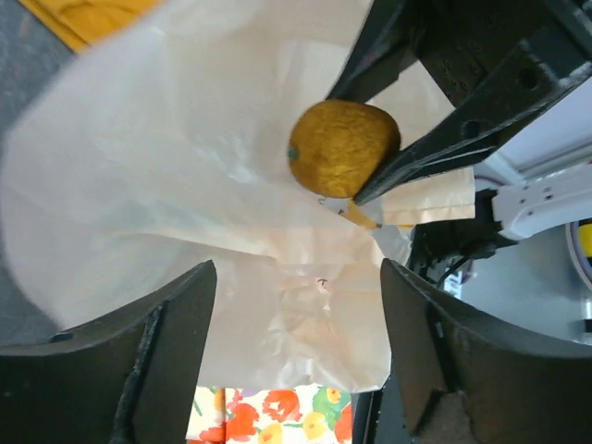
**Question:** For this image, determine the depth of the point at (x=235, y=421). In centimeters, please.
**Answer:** Approximately 36.2 cm

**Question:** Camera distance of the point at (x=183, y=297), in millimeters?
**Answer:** Approximately 108 mm

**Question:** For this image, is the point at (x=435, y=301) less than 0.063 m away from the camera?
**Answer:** No

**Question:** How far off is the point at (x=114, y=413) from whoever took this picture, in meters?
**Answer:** Approximately 0.069 m

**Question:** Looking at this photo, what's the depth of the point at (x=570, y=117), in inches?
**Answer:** Approximately 26.8 in

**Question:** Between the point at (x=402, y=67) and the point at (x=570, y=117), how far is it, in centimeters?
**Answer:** Approximately 66.4 cm

